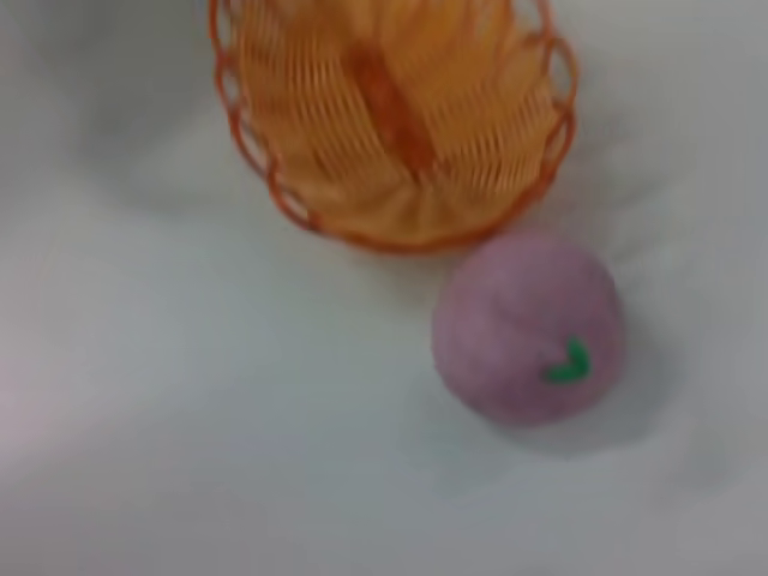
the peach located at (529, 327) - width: 6.1 centimetres.
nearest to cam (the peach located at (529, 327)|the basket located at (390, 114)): The peach.
